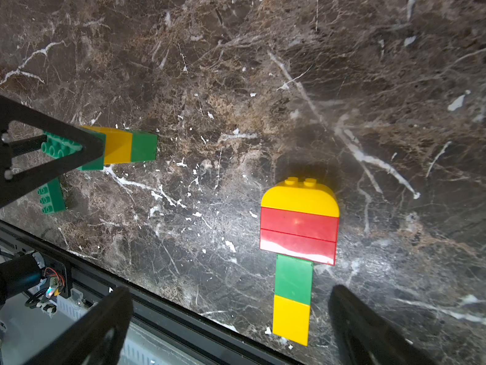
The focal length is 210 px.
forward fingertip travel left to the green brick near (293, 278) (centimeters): 6.6
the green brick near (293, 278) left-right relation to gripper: right
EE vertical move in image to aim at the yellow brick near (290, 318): down
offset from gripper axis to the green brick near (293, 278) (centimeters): right by 5.4 / down by 6.8
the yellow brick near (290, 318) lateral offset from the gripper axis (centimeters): right by 5.4
